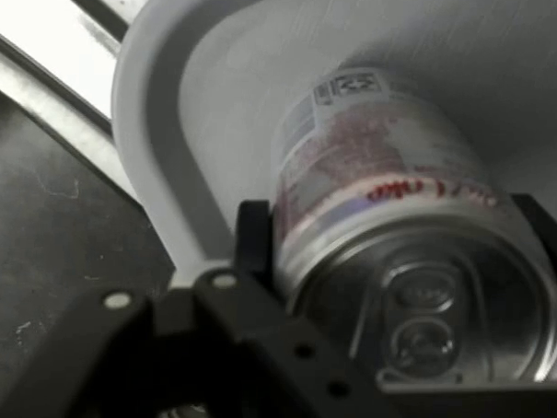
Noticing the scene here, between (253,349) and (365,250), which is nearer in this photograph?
(253,349)

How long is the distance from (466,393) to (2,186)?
0.351 m

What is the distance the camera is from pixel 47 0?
0.725 feet

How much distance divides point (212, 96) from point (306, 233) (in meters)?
0.107

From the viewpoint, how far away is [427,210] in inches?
5.02

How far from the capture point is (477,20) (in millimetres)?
219

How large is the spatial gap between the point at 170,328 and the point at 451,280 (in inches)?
2.16

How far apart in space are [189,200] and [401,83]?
0.085 meters

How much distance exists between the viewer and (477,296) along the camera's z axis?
0.442 ft

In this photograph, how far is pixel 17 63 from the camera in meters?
0.233

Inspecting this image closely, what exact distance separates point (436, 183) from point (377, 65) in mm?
103

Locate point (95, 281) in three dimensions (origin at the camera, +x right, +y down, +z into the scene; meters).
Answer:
(-0.115, 0.045, 0.423)

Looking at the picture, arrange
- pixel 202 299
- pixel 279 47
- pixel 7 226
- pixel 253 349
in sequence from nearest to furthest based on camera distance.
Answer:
pixel 253 349 < pixel 202 299 < pixel 279 47 < pixel 7 226

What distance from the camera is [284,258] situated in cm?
13.9

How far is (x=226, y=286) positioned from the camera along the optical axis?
0.122m

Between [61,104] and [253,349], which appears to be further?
[61,104]

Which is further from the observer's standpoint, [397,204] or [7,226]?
[7,226]

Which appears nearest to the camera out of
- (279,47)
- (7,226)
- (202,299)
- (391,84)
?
(202,299)

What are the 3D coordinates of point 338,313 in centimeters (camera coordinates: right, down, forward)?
(1.2, 2.1, 13.7)

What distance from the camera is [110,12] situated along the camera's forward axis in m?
0.224

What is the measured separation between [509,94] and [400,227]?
123 millimetres

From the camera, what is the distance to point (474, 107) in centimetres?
23.1

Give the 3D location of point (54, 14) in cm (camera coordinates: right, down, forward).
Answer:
(-7.6, -6.6, 22.3)
